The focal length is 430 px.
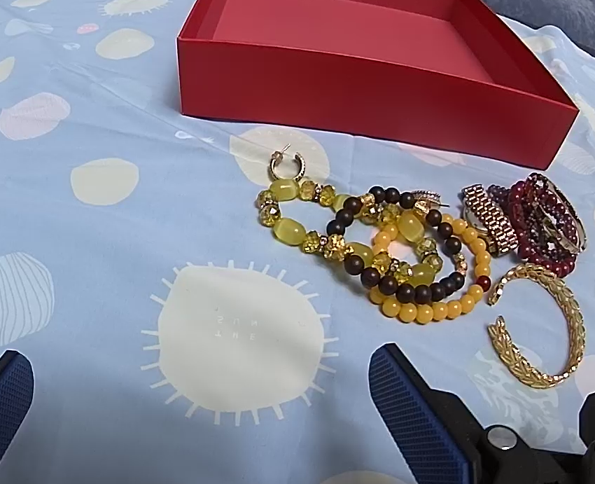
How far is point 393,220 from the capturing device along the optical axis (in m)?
0.195

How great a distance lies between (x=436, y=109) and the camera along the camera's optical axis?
223 mm

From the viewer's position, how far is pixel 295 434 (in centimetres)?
13.4

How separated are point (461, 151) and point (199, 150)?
15.5cm

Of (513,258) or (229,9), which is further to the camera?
(229,9)

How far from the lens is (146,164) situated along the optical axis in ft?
0.658

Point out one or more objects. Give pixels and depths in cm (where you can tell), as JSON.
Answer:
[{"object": "gold open cuff", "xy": [575, 323]}, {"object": "empty red box", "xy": [372, 90], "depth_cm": 21.6}, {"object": "gold link band", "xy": [486, 214]}, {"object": "small gold earring", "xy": [288, 167], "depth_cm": 21.4}]

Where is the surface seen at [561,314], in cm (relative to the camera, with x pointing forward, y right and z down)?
(18.4, 13.5, 3.6)

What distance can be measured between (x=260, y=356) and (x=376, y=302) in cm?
5.2

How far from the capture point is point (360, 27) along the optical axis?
0.345 meters

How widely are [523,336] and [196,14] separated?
0.245m

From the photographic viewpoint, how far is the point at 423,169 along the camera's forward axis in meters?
0.230

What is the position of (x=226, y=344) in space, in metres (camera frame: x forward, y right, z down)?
(0.150, -0.025, 0.037)

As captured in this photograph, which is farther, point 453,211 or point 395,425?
point 453,211

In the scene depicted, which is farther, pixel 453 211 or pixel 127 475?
pixel 453 211

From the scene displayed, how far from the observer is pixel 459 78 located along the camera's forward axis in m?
0.207

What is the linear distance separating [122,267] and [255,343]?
0.062m

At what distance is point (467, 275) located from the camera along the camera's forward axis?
0.624 ft
